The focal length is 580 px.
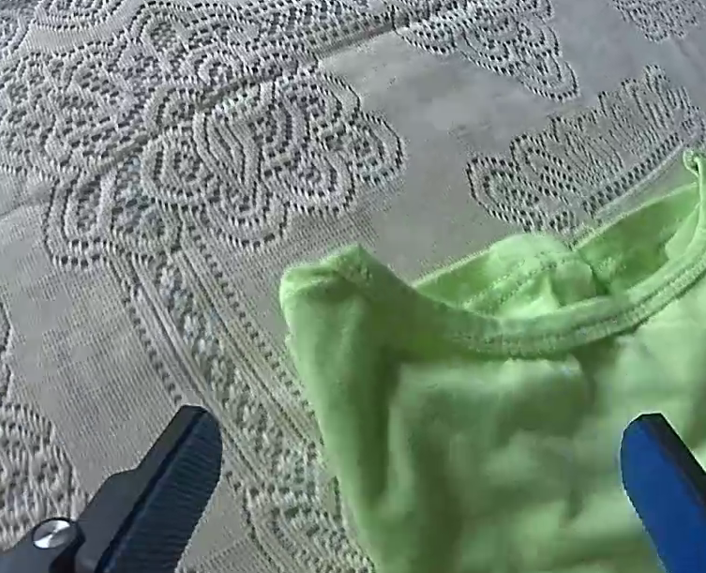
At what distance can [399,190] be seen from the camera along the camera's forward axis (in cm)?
21.9

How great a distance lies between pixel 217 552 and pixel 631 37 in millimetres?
338

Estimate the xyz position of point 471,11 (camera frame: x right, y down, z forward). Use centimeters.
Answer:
(6.0, -14.5, 27.5)

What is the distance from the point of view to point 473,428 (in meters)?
0.150

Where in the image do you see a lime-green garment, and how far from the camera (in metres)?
(568, 471), 0.151 metres

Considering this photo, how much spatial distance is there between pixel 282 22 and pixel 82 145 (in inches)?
4.33

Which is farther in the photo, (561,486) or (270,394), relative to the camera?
(270,394)

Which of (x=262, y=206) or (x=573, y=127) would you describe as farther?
(x=573, y=127)

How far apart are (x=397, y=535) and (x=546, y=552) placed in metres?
0.042

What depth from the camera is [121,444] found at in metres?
0.165

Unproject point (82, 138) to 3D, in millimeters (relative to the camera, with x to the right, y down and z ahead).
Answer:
(-110, -58, 210)

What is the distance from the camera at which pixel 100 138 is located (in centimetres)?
21.0

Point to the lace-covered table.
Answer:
(193, 114)

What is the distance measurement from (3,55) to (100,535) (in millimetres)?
246

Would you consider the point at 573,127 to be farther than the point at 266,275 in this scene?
Yes

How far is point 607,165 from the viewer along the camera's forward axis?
0.796ft

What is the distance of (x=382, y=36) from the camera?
257 millimetres

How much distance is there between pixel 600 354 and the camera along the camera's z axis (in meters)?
0.173

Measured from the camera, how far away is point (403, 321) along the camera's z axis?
16.3cm
